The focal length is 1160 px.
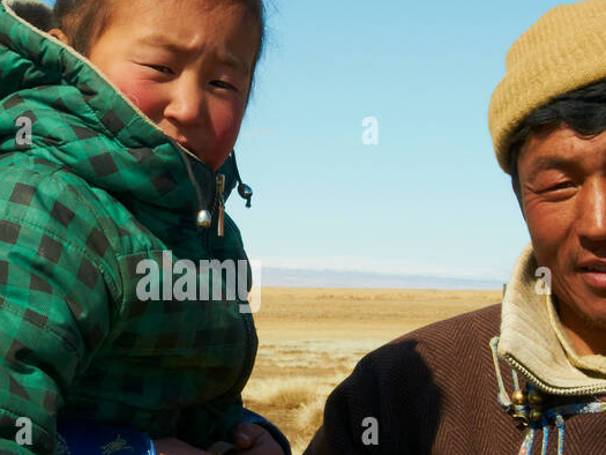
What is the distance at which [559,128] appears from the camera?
3097 millimetres

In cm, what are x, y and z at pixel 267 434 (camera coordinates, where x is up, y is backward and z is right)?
(-51, -280, -9)

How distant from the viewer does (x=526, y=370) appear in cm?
312

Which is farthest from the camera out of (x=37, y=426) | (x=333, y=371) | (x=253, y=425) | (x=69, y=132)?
(x=333, y=371)

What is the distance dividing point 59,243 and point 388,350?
1621 mm

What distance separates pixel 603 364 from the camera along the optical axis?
10.4 feet

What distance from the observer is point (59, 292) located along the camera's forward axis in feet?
6.93

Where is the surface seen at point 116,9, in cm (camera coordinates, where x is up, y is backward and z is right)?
(48, -260, -42)

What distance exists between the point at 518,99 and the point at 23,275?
62.5 inches

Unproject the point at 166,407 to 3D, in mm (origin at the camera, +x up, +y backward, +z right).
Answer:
(-386, -2453, -293)

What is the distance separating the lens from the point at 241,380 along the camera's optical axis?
2.64 meters

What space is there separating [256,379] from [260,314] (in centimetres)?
4921

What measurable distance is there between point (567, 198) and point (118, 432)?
143 centimetres

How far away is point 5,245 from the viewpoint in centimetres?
209

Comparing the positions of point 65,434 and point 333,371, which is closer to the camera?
point 65,434

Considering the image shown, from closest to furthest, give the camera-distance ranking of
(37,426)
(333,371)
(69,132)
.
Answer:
(37,426), (69,132), (333,371)

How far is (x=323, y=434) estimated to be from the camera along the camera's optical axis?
3.45 metres

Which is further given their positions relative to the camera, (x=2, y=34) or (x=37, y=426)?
(x=2, y=34)

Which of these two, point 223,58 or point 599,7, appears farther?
point 599,7

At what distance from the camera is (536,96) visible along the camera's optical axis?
311 centimetres

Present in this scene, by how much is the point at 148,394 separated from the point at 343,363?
29.1m

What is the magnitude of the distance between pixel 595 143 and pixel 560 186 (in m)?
0.15

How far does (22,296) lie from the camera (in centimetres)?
205
